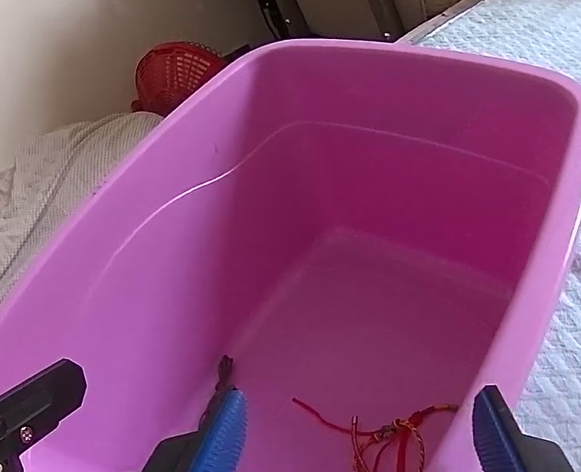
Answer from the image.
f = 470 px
distance from the spot at pixel (241, 83) to the spot at pixel (374, 173) (centimetres) ... 12
the spot at pixel (109, 353) vs the spot at pixel (249, 302) nearer ... spot at pixel (109, 353)
depth reading for the spot at pixel (568, 47) (centimetres) ... 53
deeper object, the spot at pixel (241, 83) vs the spot at pixel (269, 14) ... spot at pixel (269, 14)
larger camera distance the spot at pixel (110, 317) or the spot at pixel (374, 173) ... spot at pixel (374, 173)
the spot at pixel (249, 302) → the spot at pixel (568, 47) length (centimetres) ... 54
